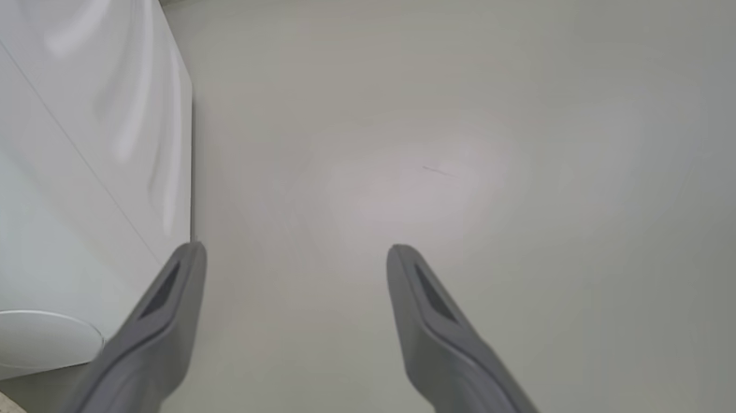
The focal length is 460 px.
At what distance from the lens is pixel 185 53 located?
773 mm

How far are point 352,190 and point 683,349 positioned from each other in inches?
13.00

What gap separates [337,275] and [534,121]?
1.017 feet

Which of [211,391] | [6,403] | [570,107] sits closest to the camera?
[6,403]

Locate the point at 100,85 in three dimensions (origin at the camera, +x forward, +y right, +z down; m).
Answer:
(0.330, -0.208, -0.096)

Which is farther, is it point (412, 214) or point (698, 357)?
point (412, 214)

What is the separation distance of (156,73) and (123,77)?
0.120 meters

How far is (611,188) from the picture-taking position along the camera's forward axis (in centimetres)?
52.2

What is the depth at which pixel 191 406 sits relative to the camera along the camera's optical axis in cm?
38.4

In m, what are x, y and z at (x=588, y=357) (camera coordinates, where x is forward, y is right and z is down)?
(0.407, 0.177, 0.124)

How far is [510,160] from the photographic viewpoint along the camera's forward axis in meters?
0.556

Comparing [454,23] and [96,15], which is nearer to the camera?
[96,15]

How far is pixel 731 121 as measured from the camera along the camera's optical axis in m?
0.572

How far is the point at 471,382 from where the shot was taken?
77 mm

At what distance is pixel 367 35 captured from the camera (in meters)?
0.751

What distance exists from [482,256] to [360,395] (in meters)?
0.182

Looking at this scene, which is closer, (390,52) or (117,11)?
(117,11)

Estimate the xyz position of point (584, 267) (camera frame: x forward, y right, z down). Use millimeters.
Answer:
(463, 195, 57)

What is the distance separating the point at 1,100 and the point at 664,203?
1.843 feet

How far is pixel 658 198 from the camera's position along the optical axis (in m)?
0.510

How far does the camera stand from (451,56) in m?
0.696

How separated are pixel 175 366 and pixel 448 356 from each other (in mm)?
50

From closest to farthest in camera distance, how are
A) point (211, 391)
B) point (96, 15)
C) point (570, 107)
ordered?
point (96, 15), point (211, 391), point (570, 107)
